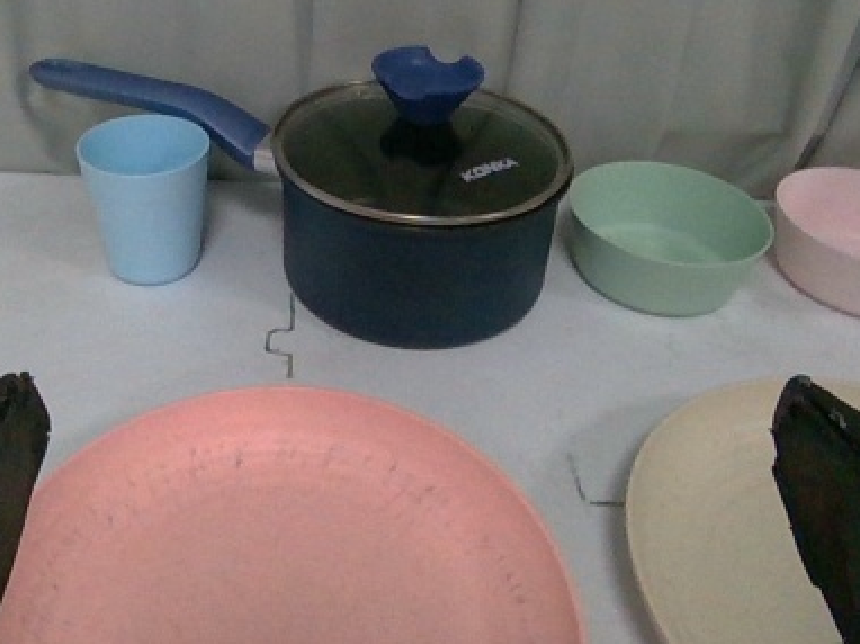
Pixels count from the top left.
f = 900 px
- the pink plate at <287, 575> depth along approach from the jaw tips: 7 inches
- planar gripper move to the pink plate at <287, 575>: left: 1 inch; down: 10 inches
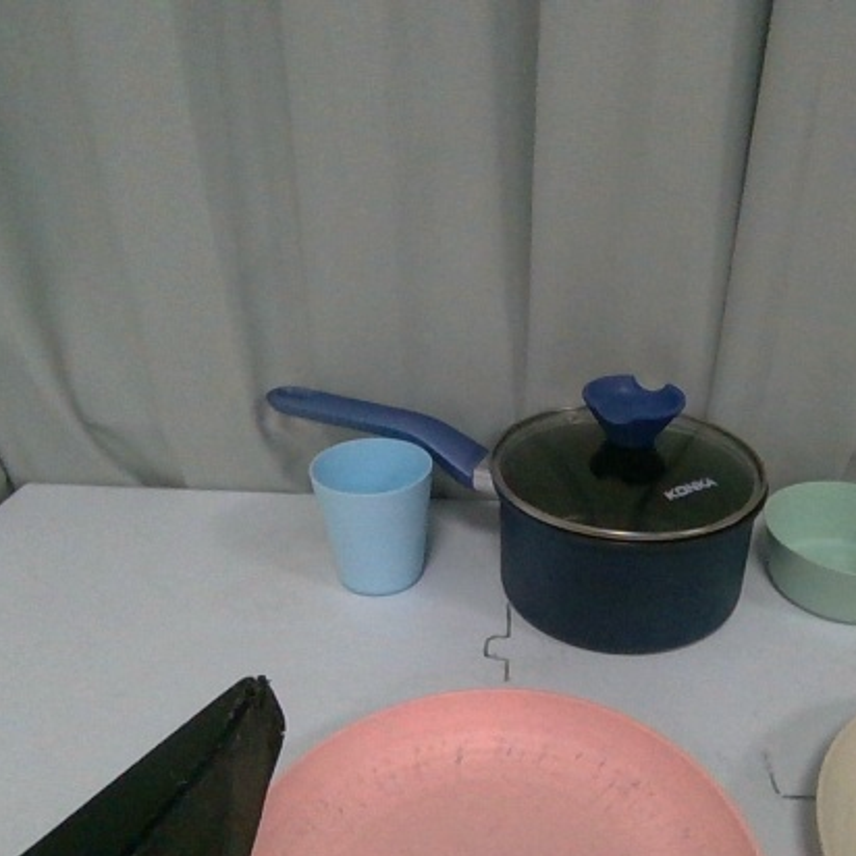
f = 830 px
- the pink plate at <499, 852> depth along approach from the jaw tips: 7 inches
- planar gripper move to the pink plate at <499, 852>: left: 1 inch; down: 10 inches
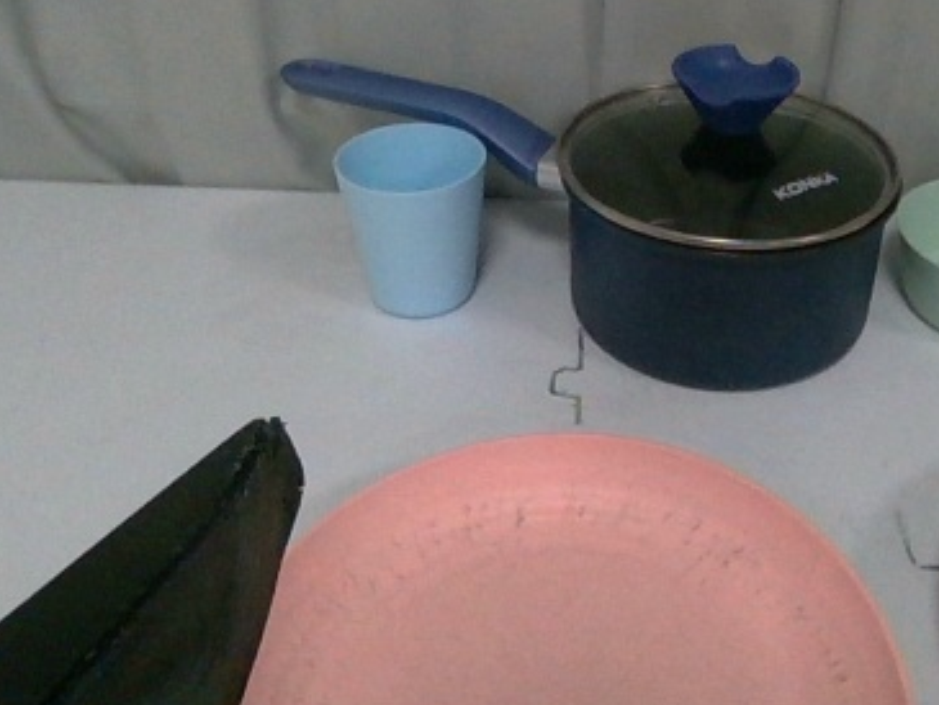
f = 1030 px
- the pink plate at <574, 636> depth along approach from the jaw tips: 7 inches
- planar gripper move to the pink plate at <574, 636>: left: 1 inch; down: 10 inches
